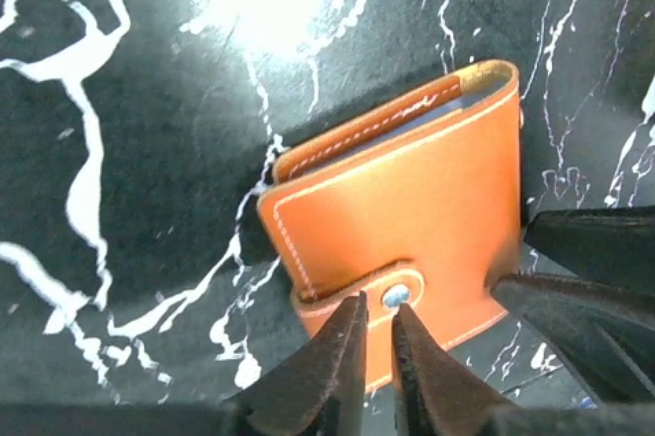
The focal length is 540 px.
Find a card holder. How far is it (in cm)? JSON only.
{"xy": [392, 206], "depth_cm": 14.5}
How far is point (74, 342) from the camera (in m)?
0.142
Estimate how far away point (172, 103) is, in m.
0.117
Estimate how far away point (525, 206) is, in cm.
20.4
